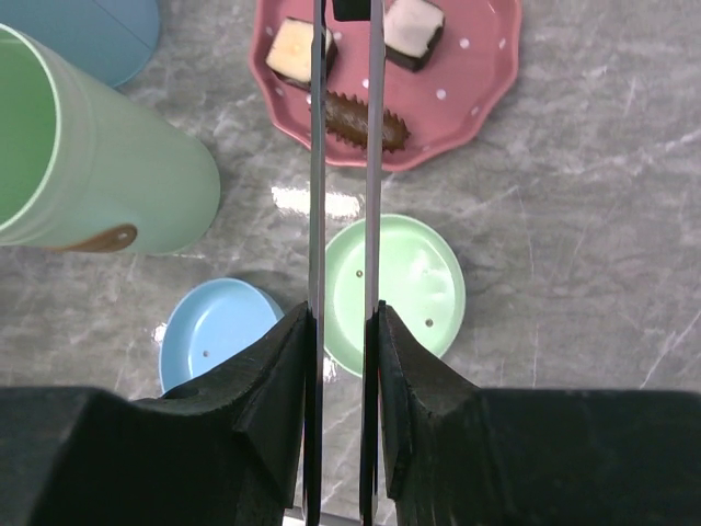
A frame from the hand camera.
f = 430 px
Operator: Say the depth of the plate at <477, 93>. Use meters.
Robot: 0.311
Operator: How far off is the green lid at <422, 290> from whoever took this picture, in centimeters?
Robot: 30.6
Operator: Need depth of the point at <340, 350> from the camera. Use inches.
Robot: 12.0
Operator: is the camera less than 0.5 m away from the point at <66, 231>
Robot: Yes
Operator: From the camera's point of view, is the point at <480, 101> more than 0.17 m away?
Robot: Yes
